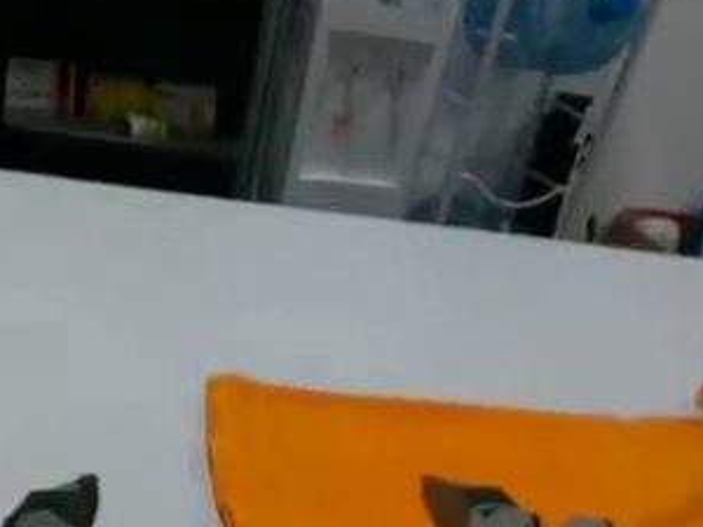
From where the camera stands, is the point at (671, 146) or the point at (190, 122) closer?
point at (190, 122)
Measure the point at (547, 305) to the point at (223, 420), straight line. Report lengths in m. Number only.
0.31
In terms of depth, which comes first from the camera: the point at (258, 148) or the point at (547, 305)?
point at (547, 305)
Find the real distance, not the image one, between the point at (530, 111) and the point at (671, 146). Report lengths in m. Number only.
0.47
